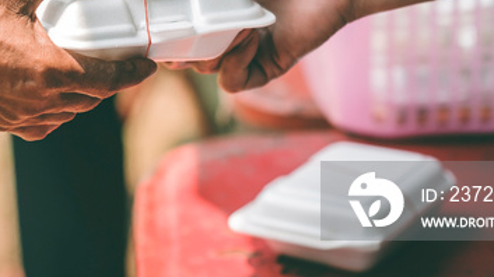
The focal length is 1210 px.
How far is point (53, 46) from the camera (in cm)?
86.6
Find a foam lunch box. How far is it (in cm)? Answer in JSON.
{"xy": [153, 21], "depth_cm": 87.0}
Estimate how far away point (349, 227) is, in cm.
94.0
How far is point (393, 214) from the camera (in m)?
0.948
